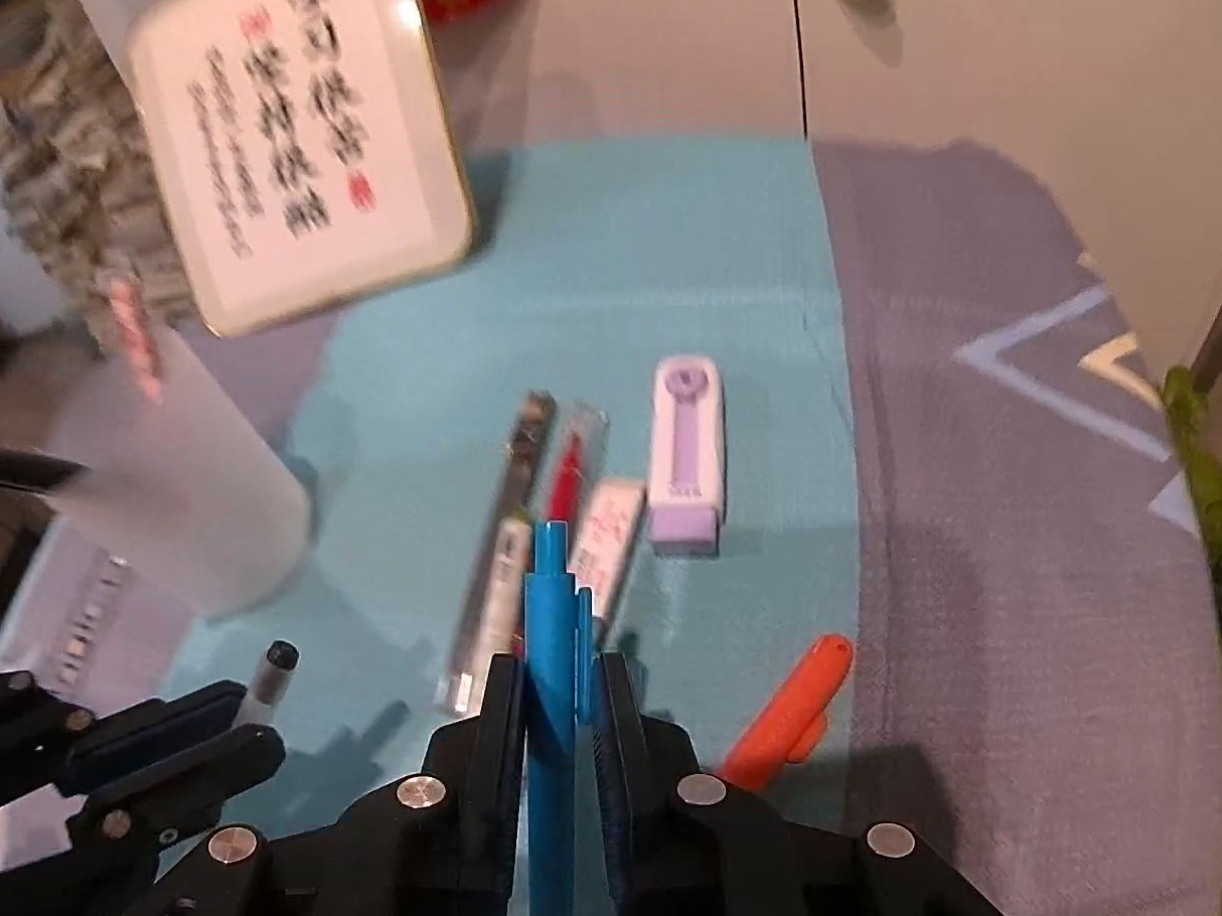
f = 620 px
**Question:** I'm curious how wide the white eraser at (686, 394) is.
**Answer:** 2.4 centimeters

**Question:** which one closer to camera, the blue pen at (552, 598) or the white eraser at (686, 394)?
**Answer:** The blue pen

